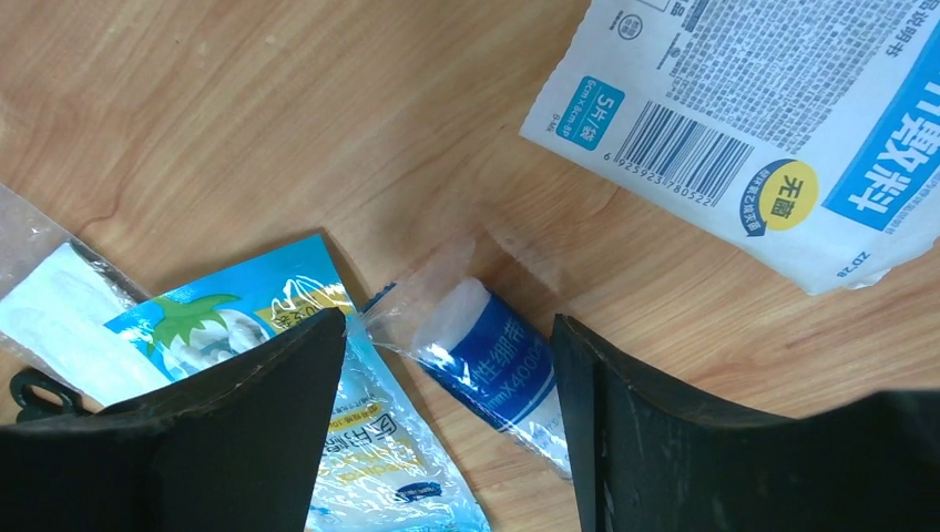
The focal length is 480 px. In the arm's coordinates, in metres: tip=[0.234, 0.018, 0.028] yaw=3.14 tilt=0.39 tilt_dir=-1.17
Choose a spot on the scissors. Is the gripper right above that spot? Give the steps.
Scissors: pixel (30, 379)
Spot straight below the gripper: (446, 320)
Offset right in the image ≈ -0.211 m
Offset up in the image ≈ -0.069 m
Image right, in the arm's axes = (cos(yaw), sin(yaw)) = (cos(3.14), sin(3.14)) = (-1.000, 0.002)
Image up, in the arm's axes = (-sin(yaw), cos(yaw)) = (-0.002, -1.000)
Move = offset right × image right + offset up × image up = -0.211 × (-1.000, 0.002) + (-0.069) × (-0.002, -1.000) = (0.211, 0.069) m
Target = tip + move = (0.234, 0.018) + (0.211, 0.069) = (0.445, 0.087) m
Distance to move = √(0.211² + 0.069²) = 0.222 m
Lined up (within 0.02 m)? 0.222 ≥ 0.02, so no
